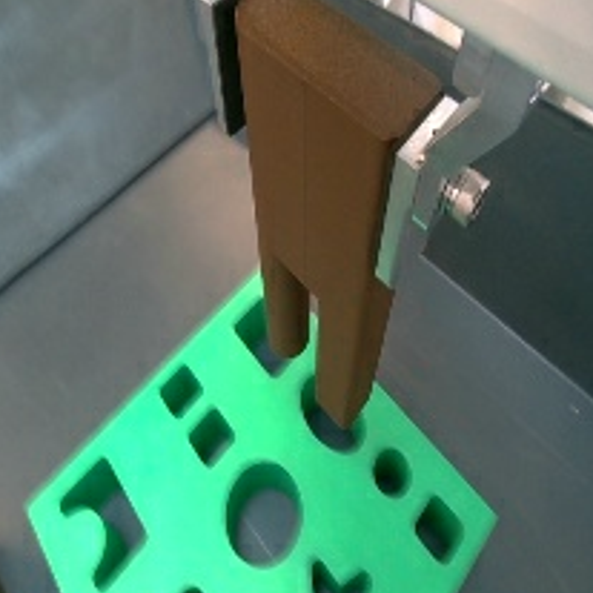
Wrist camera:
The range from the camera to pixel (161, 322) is 44 cm.
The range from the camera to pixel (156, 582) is 30 cm.
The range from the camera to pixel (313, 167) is 13 cm.
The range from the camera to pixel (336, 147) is 12 cm.
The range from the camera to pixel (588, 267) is 34 cm.
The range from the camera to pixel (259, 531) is 35 cm.
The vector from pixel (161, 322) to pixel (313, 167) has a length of 34 cm.
